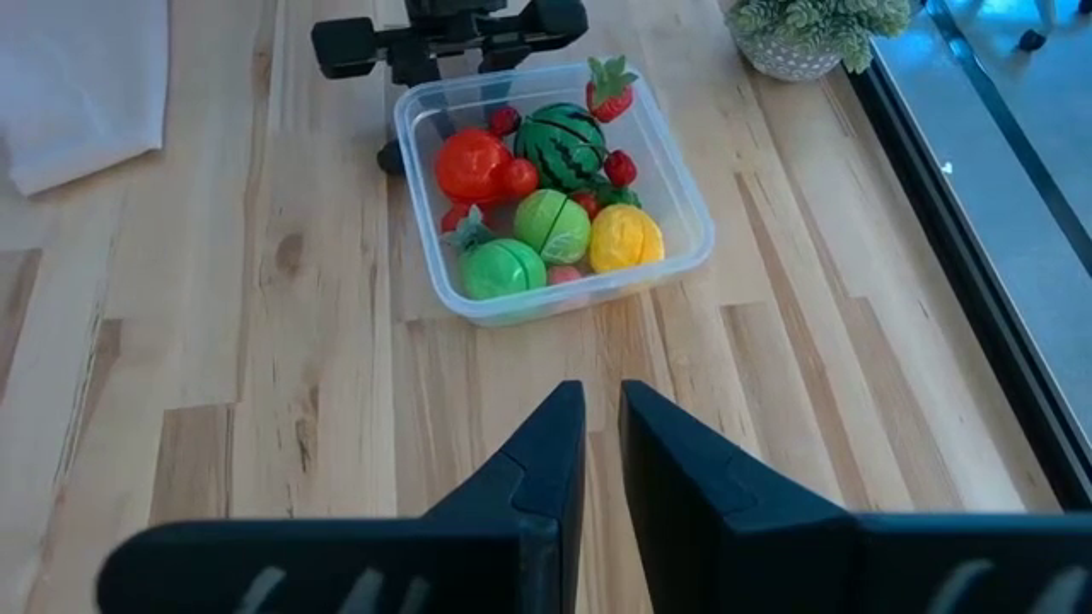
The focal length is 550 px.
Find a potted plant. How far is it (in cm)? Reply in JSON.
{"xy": [797, 34], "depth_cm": 43.5}
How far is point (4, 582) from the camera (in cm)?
29.4
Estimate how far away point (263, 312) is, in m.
0.374
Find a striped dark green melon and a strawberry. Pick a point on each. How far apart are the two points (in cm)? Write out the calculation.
Striped dark green melon: pixel (558, 137), depth ~ 37.9 cm
Strawberry: pixel (608, 92), depth ~ 38.7 cm
Difference in the image plane ~ 4.9 cm
Depth difference = 38.7 - 37.9 = 0.8 cm
Total distance = sqrt(difference in the image plane**2 + depth difference**2) = sqrt(4.9**2 + 0.8**2) = 5.0 cm
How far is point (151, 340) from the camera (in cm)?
35.9
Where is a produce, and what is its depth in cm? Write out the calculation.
Position in the image: (627, 237)
Edges: (591, 242), (657, 228)
Apparent span = sqrt((657 - 591)**2 + (242 - 228)**2) = 67 px
Real span ~ 4.7 cm
Depth = focal length * real span / apparent span = 550 * 4.7 / 67 = 38.6 cm
